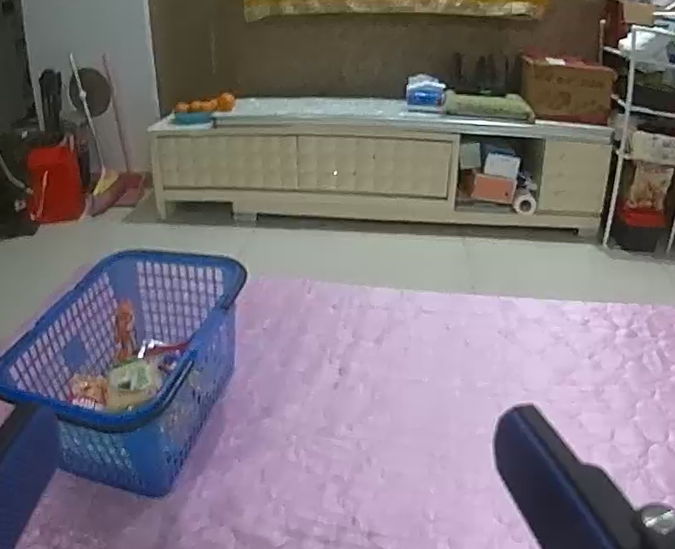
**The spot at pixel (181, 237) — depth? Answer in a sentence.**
The spot at pixel (181, 237) is at a depth of 1.890 m.

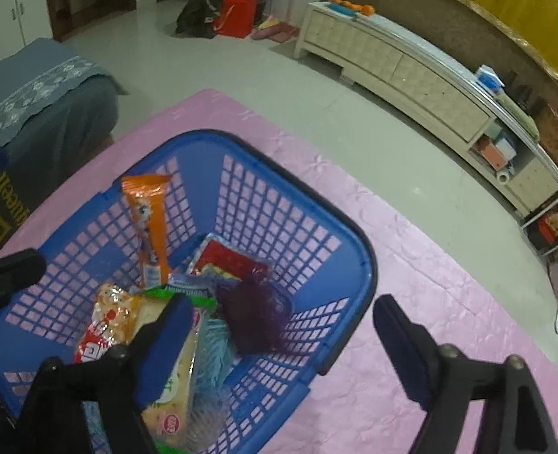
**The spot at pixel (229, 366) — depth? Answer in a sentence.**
The spot at pixel (229, 366) is at a depth of 0.220 m.

